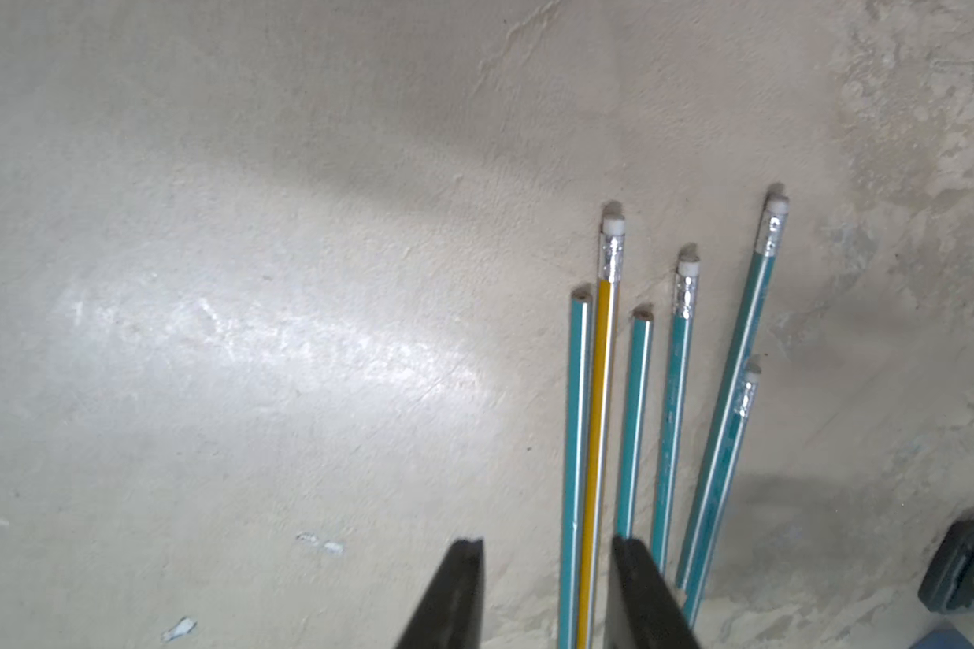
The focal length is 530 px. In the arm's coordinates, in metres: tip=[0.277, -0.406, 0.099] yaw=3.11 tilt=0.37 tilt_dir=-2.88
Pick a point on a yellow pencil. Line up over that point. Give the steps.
Yellow pencil: at (609, 258)
Going straight down, the gripper lands at: (467, 352)
Gap right in the image ≈ 0.045 m
Gap up in the image ≈ 0.023 m
Image right, in the arm's axes = (cos(yaw), sin(yaw)) = (cos(3.11), sin(3.11)) = (-1.000, 0.032)
Image up, in the arm's axes = (-sin(yaw), cos(yaw)) = (-0.032, -1.000)
Move = gap right × image right + gap up × image up = 0.045 × (-1.000, 0.032) + 0.023 × (-0.032, -1.000) = (-0.046, -0.022) m
New position = tip + move = (0.277, -0.406) + (-0.046, -0.022) = (0.231, -0.428) m
Distance to move = √((-0.046)² + (-0.022)²) = 0.051 m
Lined up already (within 0.02 m)? 0.051 ≥ 0.02, so no
